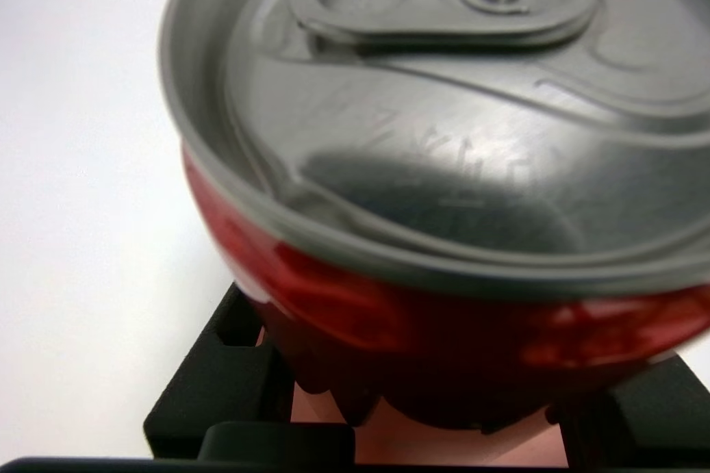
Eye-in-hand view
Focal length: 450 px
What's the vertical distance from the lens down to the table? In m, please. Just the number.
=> 0.219
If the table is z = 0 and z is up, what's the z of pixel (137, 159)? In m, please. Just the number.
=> 0.000
